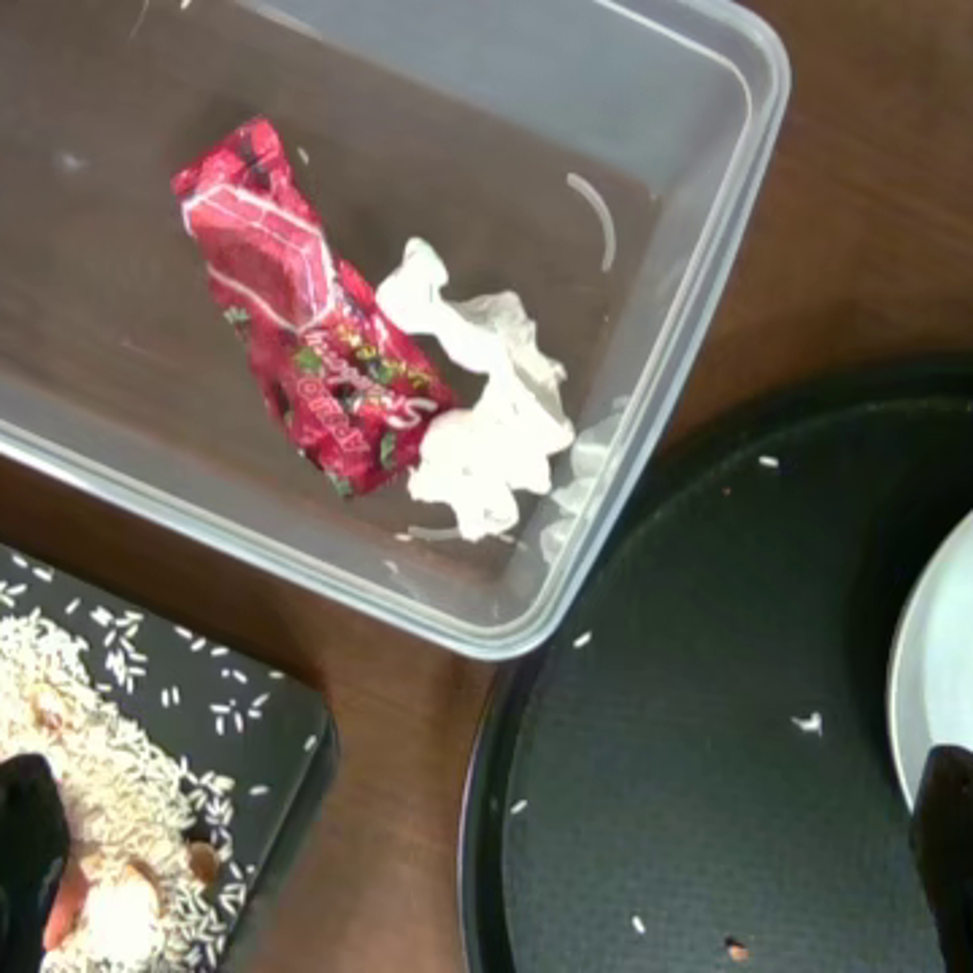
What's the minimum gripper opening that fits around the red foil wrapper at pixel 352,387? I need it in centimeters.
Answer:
4.6 cm.
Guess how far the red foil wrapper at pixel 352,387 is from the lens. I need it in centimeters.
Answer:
31.3 cm.
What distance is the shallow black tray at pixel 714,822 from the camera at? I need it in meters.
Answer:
0.318 m.
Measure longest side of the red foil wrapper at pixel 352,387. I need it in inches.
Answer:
5.0 in.
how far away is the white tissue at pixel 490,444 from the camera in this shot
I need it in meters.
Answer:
0.293 m.
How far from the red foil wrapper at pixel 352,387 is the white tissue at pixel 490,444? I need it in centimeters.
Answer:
5.7 cm.
